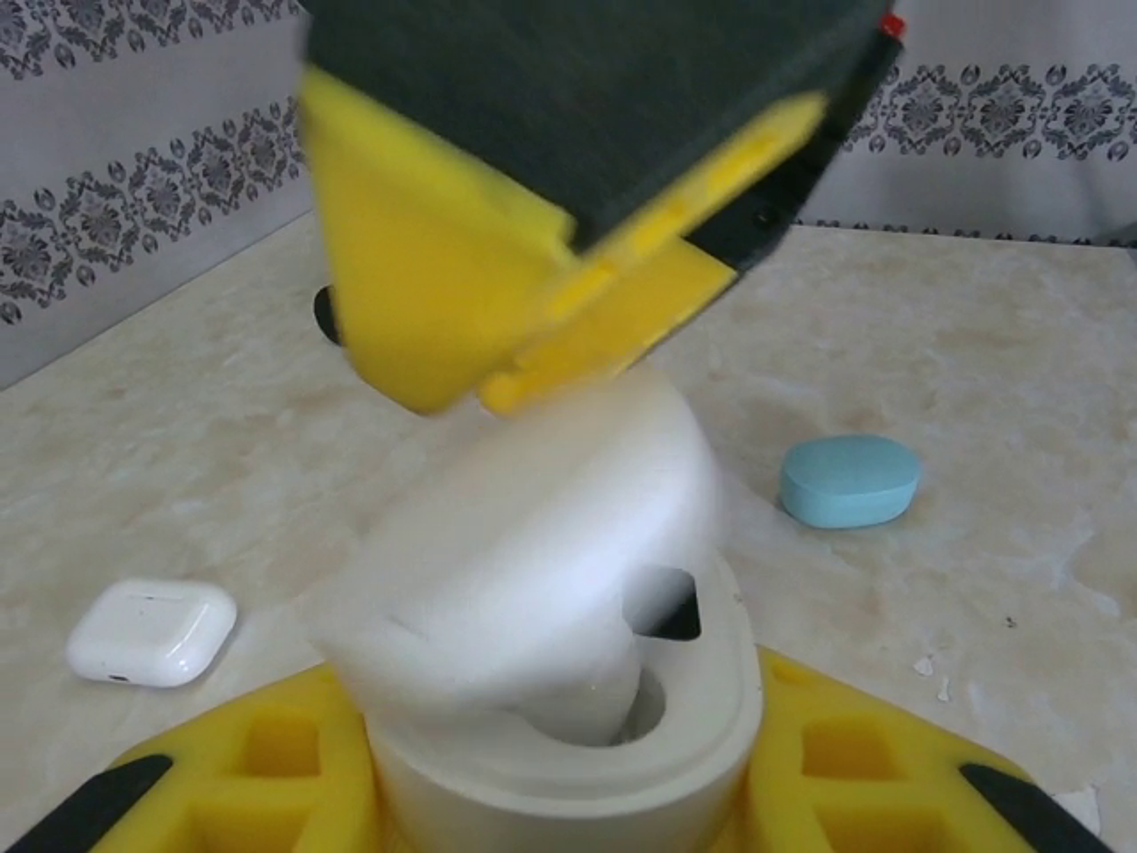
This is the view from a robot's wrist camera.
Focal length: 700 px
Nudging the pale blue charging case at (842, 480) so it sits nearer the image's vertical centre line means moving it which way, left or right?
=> left
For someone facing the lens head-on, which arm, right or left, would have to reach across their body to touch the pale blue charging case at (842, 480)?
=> right
